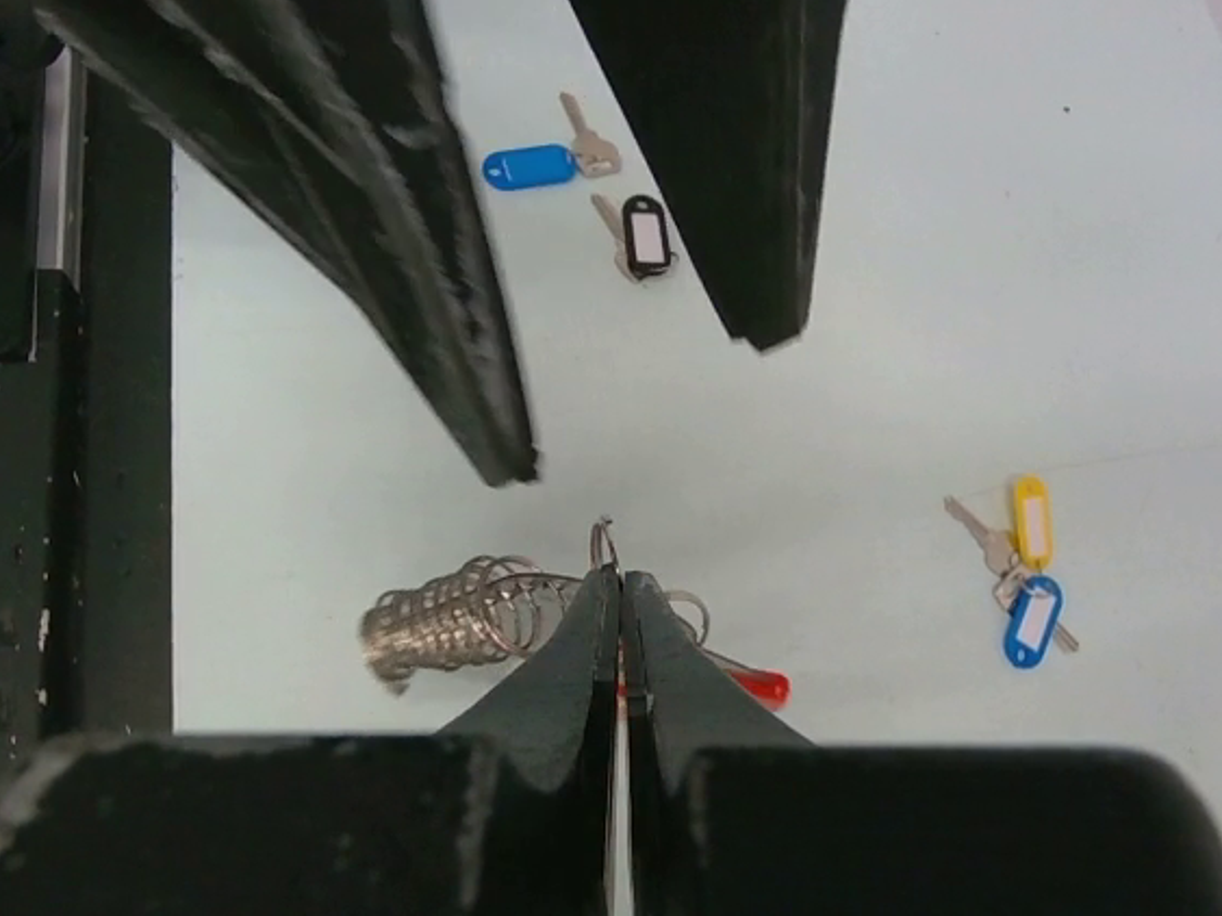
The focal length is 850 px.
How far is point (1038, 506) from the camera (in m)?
0.435
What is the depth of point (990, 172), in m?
0.512
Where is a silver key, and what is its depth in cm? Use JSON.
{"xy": [597, 155], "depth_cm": 43.8}
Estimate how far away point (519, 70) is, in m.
0.443
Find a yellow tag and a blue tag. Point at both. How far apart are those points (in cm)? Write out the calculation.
Yellow tag: at (1032, 491), depth: about 43.6 cm
Blue tag: at (1036, 615), depth: about 41.8 cm
Difference across the image: about 6.2 cm
Depth difference = 43.6 - 41.8 = 1.8 cm
Total distance = sqrt(difference across the image^2 + depth difference^2) = sqrt(6.2^2 + 1.8^2) = 6.5 cm
